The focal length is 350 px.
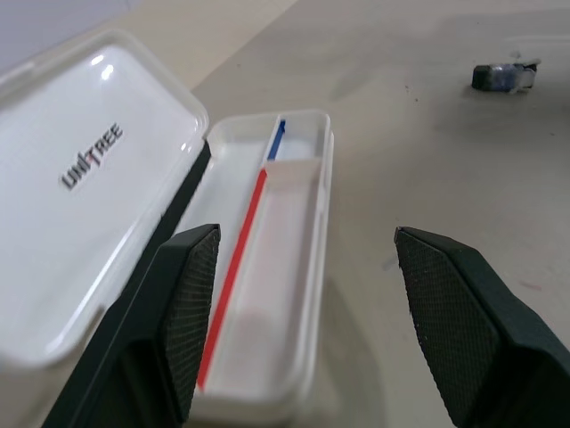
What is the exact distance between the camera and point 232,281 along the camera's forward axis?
0.174 metres

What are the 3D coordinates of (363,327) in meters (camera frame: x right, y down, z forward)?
(0.033, 0.047, 0.146)

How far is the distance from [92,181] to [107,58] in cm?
8.4

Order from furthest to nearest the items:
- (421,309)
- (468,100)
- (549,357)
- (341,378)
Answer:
(468,100), (341,378), (421,309), (549,357)

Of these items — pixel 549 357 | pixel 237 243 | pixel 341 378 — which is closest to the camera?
pixel 549 357

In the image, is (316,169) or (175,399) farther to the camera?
(316,169)

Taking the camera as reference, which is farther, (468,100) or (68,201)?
(468,100)

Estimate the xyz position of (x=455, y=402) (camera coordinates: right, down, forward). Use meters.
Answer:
(0.034, 0.038, 0.069)

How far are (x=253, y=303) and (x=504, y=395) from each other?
119mm

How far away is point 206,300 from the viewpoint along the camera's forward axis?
3.35 inches

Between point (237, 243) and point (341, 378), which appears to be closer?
point (341, 378)

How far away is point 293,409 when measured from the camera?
0.417ft

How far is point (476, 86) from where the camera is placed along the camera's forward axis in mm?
270

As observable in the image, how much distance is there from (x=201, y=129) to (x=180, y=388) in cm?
22.7

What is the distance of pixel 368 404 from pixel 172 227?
145mm

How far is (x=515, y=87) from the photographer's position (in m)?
0.256

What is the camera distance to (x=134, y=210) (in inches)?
7.80

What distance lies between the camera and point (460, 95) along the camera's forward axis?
276 mm

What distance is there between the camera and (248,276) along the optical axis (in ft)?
0.588

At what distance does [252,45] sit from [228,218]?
0.332 m

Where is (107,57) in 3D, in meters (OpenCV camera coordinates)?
(-0.108, -0.097, 0.213)

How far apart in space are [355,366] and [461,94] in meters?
0.240

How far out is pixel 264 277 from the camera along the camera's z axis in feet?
0.581
